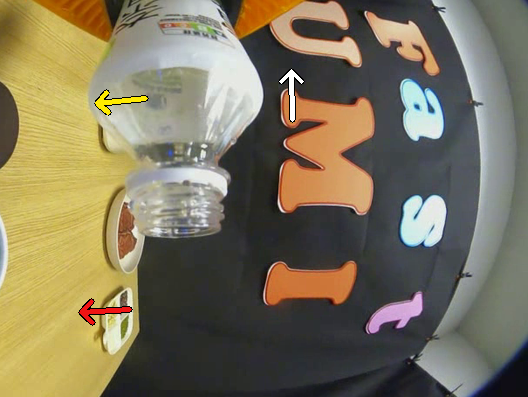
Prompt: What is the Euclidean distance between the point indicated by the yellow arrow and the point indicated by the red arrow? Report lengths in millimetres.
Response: The vector from the point indicated by the yellow arrow to the point indicated by the red arrow has a length of 477 mm.

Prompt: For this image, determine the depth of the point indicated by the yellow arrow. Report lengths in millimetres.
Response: In this image, the depth of the point indicated by the yellow arrow is roughly 78 mm.

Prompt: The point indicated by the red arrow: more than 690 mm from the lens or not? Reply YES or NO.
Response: NO

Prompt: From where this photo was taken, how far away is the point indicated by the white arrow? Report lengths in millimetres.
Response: The camera is separated from the point indicated by the white arrow by 728 mm.

